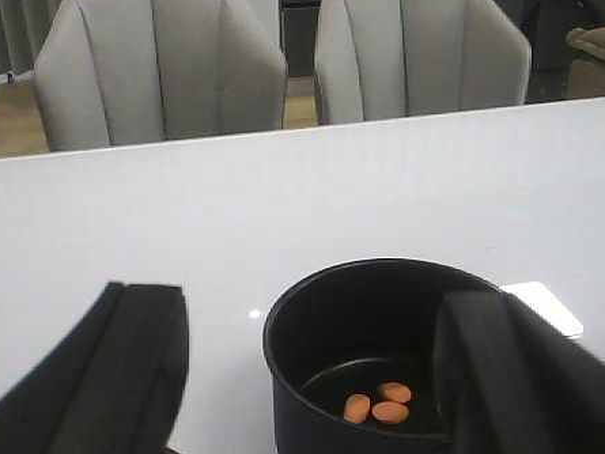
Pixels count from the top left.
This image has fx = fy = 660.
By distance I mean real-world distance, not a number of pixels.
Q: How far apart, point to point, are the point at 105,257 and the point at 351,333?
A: 30.2 cm
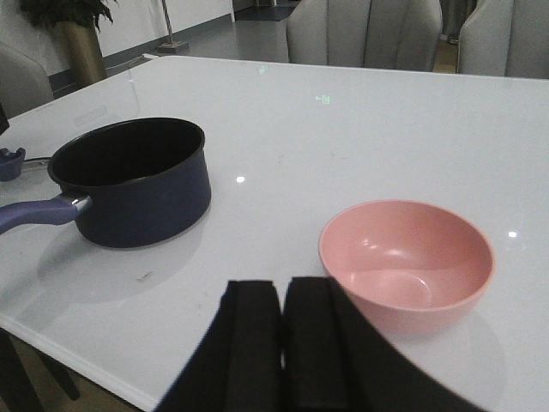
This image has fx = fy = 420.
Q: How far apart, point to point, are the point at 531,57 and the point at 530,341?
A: 105.1 cm
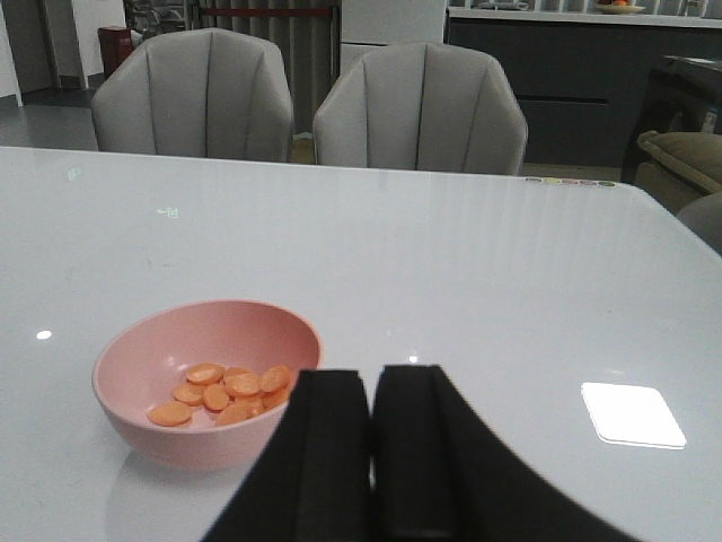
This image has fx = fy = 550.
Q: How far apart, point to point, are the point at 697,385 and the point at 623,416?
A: 8.5 cm
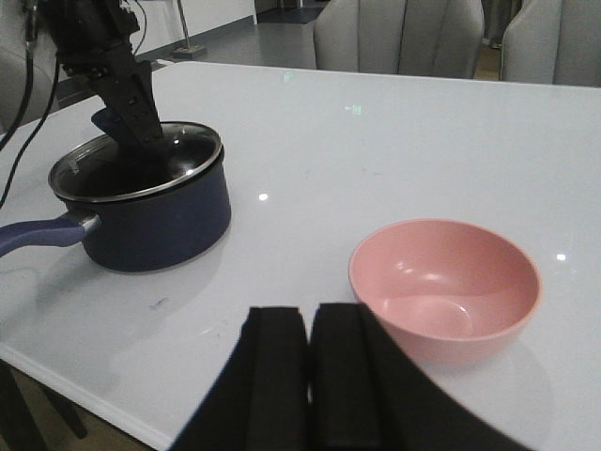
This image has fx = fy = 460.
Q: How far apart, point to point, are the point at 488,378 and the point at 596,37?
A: 110.2 cm
